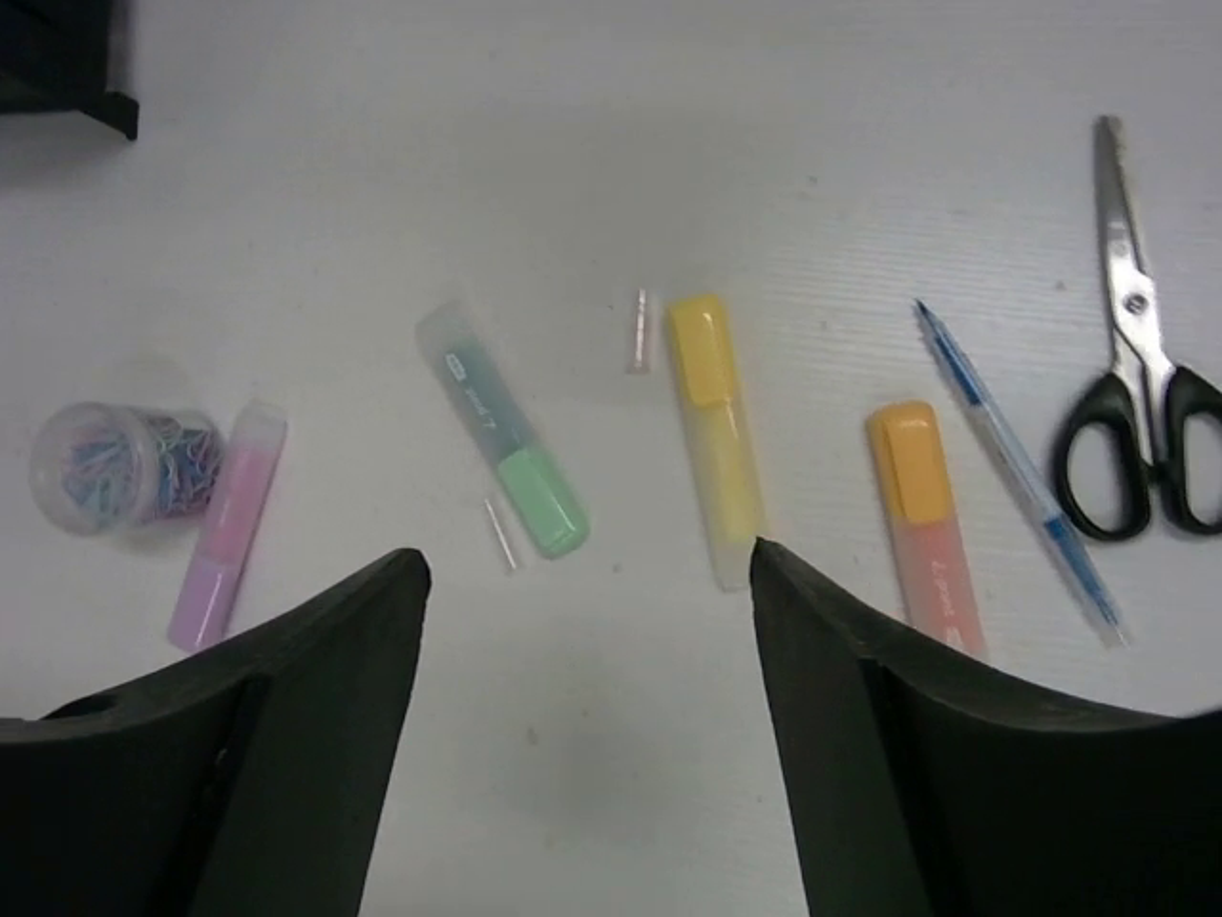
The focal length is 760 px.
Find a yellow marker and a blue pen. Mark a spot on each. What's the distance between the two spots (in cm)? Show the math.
Yellow marker: pixel (707, 377), depth ≈ 29.6 cm
Blue pen: pixel (1062, 543), depth ≈ 27.6 cm
Difference in the image plane ≈ 14.4 cm
Depth difference = 29.6 − 27.6 = 2.0 cm
Distance = √(difference in the image plane² + depth difference²) = √(14.4² + 2.0²) = 14.5 cm
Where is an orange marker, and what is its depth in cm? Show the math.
Position in the image: (909, 459)
Edges: (892, 542), (957, 528)
Apparent size = √((957 − 892)² + (542 − 528)²) = 66 px
Actual size ≈ 2.4 cm
Depth = focal length × actual size / apparent size = 760 × 2.4 / 66 = 27.6 cm
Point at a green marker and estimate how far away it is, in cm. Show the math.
Position in the image: (541, 495)
Edges: (434, 313), (572, 549)
Apparent size = √((572 − 434)² + (549 − 313)²) = 273 px
Actual size ≈ 12.1 cm
Depth = focal length × actual size / apparent size = 760 × 12.1 / 273 = 33.7 cm
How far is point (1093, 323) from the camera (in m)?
0.28
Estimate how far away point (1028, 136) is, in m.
0.28
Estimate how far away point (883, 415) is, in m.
0.28
